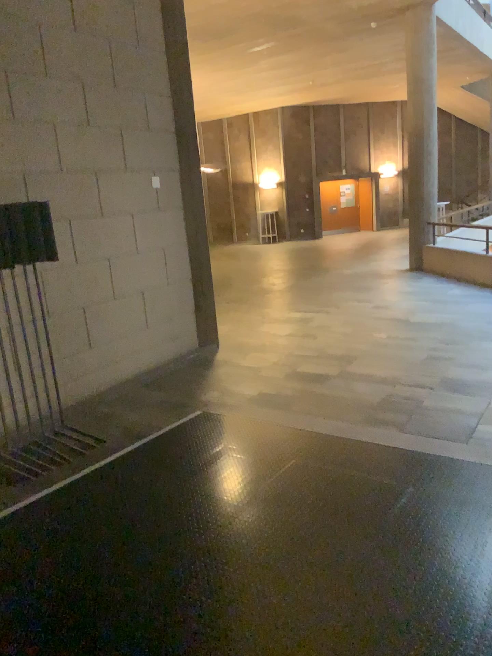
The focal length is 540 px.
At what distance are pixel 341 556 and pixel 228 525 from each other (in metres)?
0.60

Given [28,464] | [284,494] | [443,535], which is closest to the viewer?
[443,535]

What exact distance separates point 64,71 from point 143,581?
4.14 meters

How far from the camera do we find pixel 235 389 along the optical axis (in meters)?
4.98

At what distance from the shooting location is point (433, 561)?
2396mm

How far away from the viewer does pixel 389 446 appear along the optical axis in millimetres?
3650

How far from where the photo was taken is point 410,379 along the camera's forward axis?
4.89 meters

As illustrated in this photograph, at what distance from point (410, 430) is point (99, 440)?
2273mm

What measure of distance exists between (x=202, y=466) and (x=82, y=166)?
2965 millimetres

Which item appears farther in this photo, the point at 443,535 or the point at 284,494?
the point at 284,494

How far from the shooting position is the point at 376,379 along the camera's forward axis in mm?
4965

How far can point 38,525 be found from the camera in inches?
113

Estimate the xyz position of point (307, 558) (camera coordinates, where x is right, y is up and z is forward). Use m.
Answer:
(0.28, -1.08, 2.47)

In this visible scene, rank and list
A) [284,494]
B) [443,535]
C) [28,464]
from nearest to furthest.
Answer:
1. [443,535]
2. [284,494]
3. [28,464]

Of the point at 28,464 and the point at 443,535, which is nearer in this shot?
the point at 443,535

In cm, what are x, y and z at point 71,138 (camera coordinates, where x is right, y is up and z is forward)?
(-152, 160, 477)

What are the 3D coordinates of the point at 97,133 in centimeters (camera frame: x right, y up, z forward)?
(-136, 172, 500)

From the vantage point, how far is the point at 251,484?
320 centimetres

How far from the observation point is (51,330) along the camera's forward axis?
475cm

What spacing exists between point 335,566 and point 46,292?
11.1 feet

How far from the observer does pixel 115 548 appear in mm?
2627

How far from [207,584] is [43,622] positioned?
667mm
